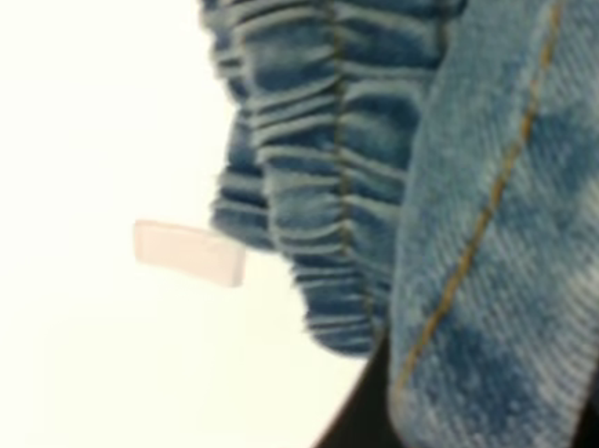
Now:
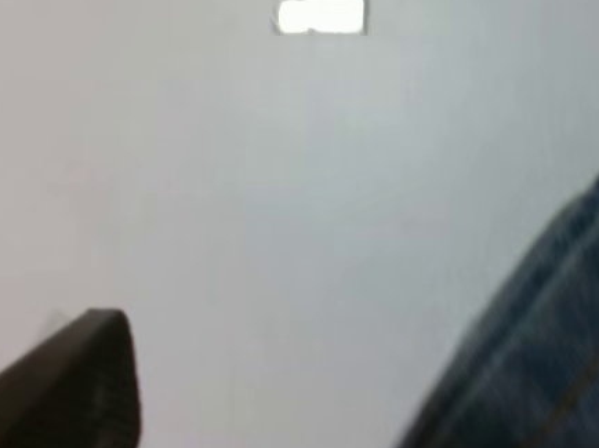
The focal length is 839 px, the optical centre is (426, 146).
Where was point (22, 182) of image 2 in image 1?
out of view
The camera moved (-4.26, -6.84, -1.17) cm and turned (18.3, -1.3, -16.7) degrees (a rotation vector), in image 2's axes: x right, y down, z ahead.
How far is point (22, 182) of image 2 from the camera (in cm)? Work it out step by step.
Same point in image 1: out of view, so can't triangulate
Depth ≈ 27.0 cm
